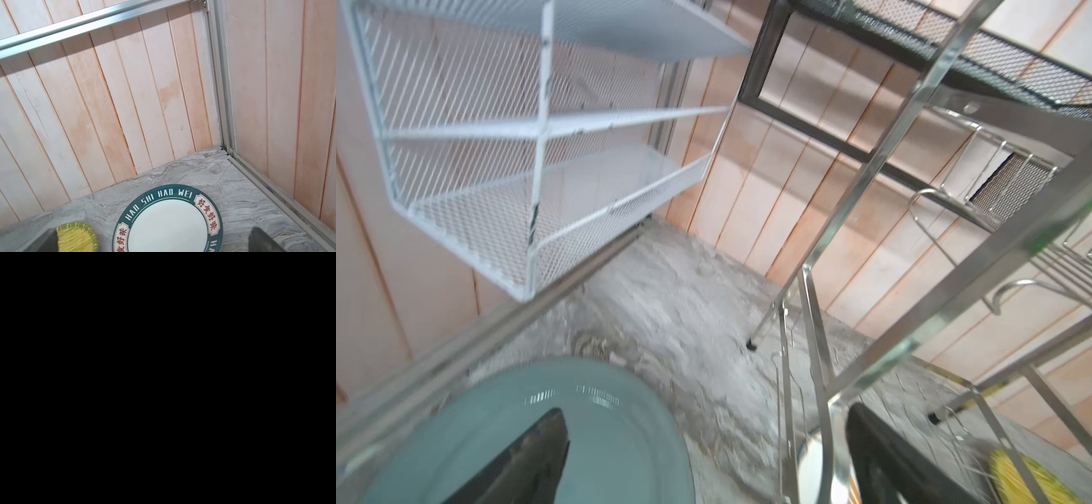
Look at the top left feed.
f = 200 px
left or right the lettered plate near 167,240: right
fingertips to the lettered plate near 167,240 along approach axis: 180 mm
